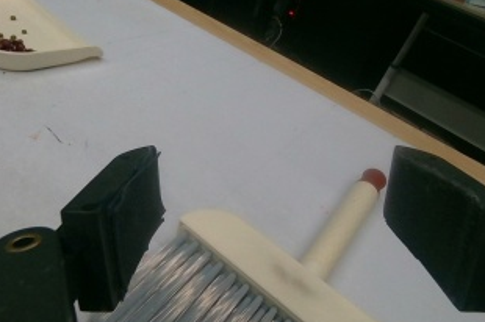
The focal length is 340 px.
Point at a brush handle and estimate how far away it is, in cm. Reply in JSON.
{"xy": [321, 257], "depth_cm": 22.1}
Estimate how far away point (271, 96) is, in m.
0.398
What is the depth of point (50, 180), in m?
0.229
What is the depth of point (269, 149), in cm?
32.1
